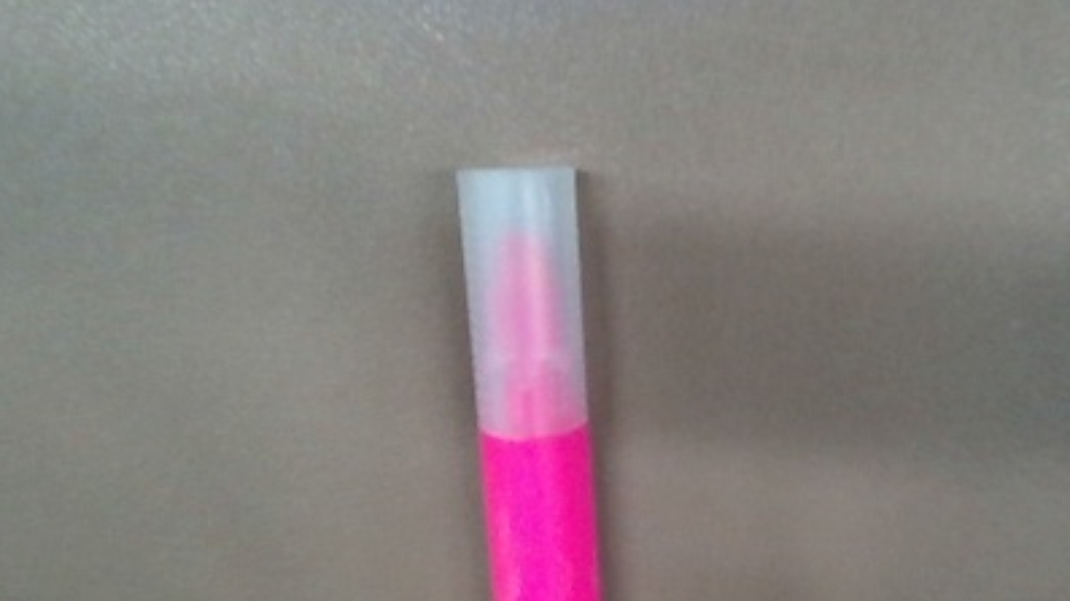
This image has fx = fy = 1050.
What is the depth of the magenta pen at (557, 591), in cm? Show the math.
Actual span ≈ 1.5 cm
Endpoints: (493, 596), (601, 589)
Span in pixels = √((601 - 493)² + (596 - 589)²) = 108 px
Distance = focal length · actual span / span in pixels = 1050 · 1.5 / 108 = 14.6 cm
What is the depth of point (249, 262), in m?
0.140
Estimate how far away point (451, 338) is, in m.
0.142
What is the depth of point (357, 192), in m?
0.137
